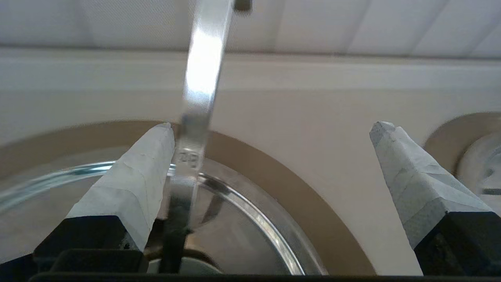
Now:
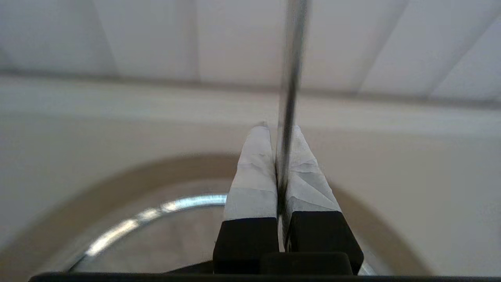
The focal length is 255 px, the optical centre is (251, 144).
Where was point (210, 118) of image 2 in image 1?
[118, 90]
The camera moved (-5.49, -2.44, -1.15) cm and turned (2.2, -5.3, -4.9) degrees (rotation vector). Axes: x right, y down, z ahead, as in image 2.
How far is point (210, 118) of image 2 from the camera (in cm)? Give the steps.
Match in image 1: (118, 90)
Lens distortion: small
Corrected for the turn = (118, 90) rotated by (-2.2, 5.3, 4.9) degrees = (152, 93)
Parallax in x = 152 - 210 = -58 px
Pixels from centre = 152 - 251 = -99 px
Depth = (focal length · move right - pixels from centre · move ahead) / parallax = (255 · (-5.49) - (-99) · (-1.15)) / (-58) = (-1399.95 - 113.85) / (-58) = -1513.8 / (-58) = 26.1 cm
